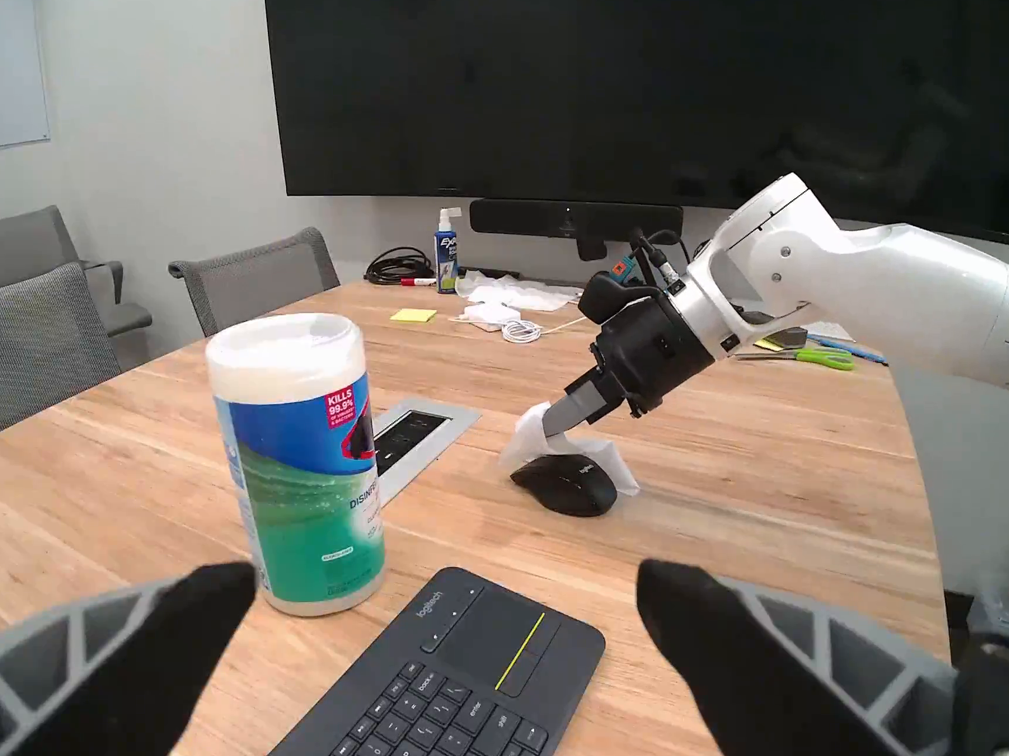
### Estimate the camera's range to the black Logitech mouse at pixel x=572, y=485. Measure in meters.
Its depth is about 0.533 meters.

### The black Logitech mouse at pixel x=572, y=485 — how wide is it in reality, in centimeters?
That'd be about 8.1 centimeters.

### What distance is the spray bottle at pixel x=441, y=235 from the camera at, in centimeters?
Maybe 127.1 centimeters.

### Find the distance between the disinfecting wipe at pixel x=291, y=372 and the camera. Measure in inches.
Maybe 13.6 inches.

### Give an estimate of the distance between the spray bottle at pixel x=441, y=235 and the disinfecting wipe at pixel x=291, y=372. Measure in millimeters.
Roughly 1006 millimeters in a straight line.

